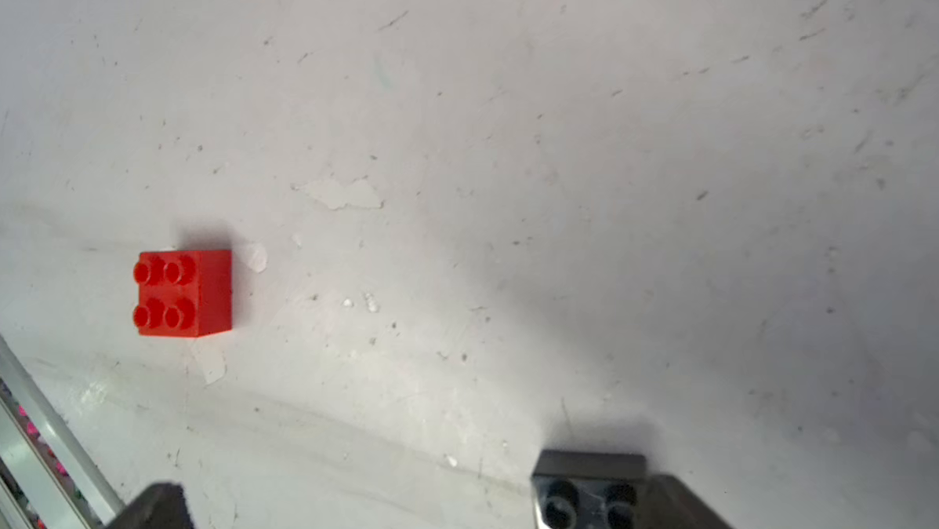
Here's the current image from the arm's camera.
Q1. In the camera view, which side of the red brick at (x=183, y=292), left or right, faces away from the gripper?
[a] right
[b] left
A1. [b] left

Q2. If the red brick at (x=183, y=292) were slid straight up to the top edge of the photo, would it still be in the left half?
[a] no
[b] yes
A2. [b] yes

